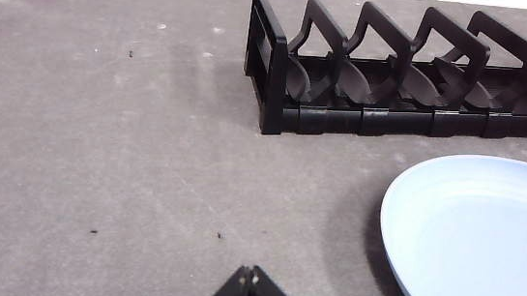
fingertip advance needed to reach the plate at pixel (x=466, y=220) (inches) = 6.2
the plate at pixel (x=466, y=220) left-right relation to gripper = right
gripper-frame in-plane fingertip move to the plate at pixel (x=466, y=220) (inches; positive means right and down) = [5.8, 2.0]
